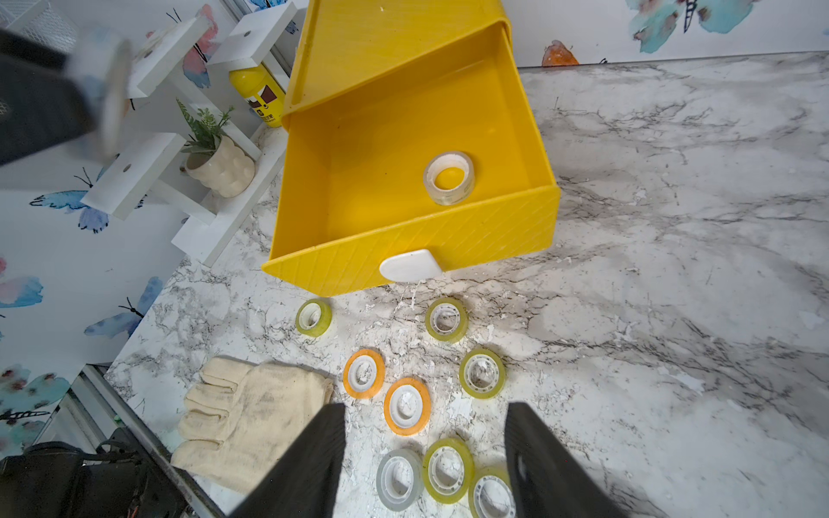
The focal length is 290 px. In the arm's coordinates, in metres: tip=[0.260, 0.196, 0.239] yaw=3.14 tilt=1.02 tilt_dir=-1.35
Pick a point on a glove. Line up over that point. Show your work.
Glove: pixel (251, 407)
Spot straight below the gripper: (497, 432)
Gap right in the picture ≈ -0.311 m
Gap up in the picture ≈ 0.026 m
Picture right, in the arm's axes = (cos(yaw), sin(yaw)) = (cos(3.14), sin(3.14)) = (-1.000, 0.002)
Picture up, in the arm's axes = (-sin(yaw), cos(yaw)) = (-0.002, -1.000)
Move = gap right × picture right + gap up × picture up = -0.311 × (-1.000, 0.002) + 0.026 × (-0.002, -1.000) = (0.311, -0.027) m
Target = tip + move = (0.260, 0.196) + (0.311, -0.027) = (0.571, 0.169) m
Length of the move = √(0.311² + (-0.027)²) = 0.312 m
Lined up before moving (within 0.02 m)? 0.312 ≥ 0.02, so no
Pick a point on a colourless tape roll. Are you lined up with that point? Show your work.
Colourless tape roll: pixel (398, 484)
Spot straight below the gripper: (497, 432)
Gap right in the picture ≈ -0.105 m
Gap up in the picture ≈ -0.044 m
Picture right, in the arm's axes = (cos(yaw), sin(yaw)) = (cos(3.14), sin(3.14)) = (-1.000, 0.002)
Picture up, in the arm's axes = (-sin(yaw), cos(yaw)) = (-0.002, -1.000)
Move = gap right × picture right + gap up × picture up = -0.105 × (-1.000, 0.002) + (-0.044) × (-0.002, -1.000) = (0.105, 0.044) m
Target = tip + move = (0.260, 0.196) + (0.105, 0.044) = (0.365, 0.240) m
Length of the move = √(0.105² + 0.044²) = 0.114 m
Lined up (within 0.02 m)? 0.114 ≥ 0.02, so no
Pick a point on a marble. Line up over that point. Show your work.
Marble: pixel (657, 328)
Spot straight below the gripper: (497, 432)
Gap right in the picture ≈ 0.162 m
Gap up in the picture ≈ 0.081 m
Picture right, in the arm's axes = (cos(yaw), sin(yaw)) = (cos(3.14), sin(3.14)) = (-1.000, 0.002)
Picture up, in the arm's axes = (-sin(yaw), cos(yaw)) = (-0.002, -1.000)
Move = gap right × picture right + gap up × picture up = 0.162 × (-1.000, 0.002) + 0.081 × (-0.002, -1.000) = (-0.162, -0.081) m
Target = tip + move = (0.260, 0.196) + (-0.162, -0.081) = (0.098, 0.115) m
Length of the move = √((-0.162)² + (-0.081)²) = 0.181 m
Lined up before moving (within 0.02 m)? 0.181 ≥ 0.02, so no
